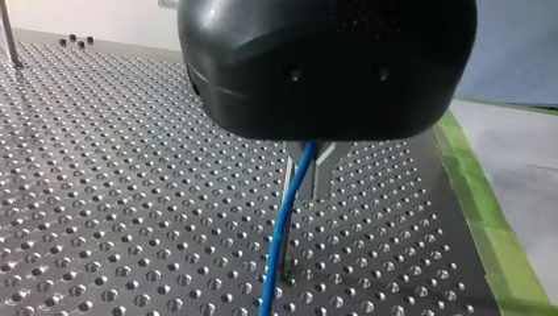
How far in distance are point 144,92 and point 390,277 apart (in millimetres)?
380

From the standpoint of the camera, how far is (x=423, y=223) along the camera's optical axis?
1.150 feet

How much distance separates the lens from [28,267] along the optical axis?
0.838 ft

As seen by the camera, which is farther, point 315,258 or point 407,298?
point 315,258

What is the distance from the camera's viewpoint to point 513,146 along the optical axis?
516 mm

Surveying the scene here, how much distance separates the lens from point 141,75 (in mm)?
557

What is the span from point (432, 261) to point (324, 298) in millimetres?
98

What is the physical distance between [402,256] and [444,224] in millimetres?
66

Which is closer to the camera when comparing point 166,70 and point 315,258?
point 315,258

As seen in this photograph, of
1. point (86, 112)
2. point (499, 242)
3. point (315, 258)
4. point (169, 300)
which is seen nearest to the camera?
point (169, 300)

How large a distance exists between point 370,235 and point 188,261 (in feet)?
0.47

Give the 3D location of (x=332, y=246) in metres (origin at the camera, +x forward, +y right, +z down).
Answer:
(0.306, 0.037, 0.059)

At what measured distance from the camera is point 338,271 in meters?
0.28

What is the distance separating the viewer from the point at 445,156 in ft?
1.51

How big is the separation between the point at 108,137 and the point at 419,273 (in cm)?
31.7

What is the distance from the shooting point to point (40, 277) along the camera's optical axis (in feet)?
0.82

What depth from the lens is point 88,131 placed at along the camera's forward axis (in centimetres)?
41.3

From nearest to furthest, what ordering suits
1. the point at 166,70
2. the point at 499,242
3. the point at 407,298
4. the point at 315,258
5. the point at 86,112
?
the point at 407,298
the point at 315,258
the point at 499,242
the point at 86,112
the point at 166,70

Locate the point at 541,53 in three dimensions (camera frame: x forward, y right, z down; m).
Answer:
(0.787, 0.507, -0.230)

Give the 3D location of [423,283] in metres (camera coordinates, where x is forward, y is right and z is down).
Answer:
(0.285, 0.099, 0.080)

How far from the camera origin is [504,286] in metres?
0.29

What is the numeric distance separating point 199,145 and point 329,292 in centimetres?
21.6

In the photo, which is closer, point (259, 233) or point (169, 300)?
point (169, 300)
